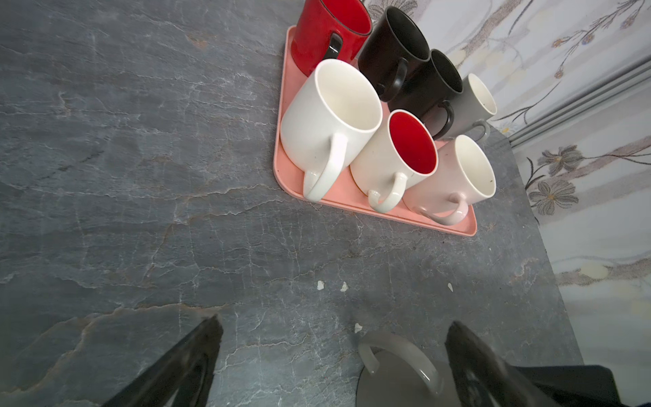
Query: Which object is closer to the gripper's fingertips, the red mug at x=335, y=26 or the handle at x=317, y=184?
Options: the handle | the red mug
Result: the handle
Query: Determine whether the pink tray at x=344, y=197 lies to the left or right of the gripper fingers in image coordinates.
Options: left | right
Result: right
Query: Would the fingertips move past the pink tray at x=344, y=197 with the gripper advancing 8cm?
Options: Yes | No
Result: No
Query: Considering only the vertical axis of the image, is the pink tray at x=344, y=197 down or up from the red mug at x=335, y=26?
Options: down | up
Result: down
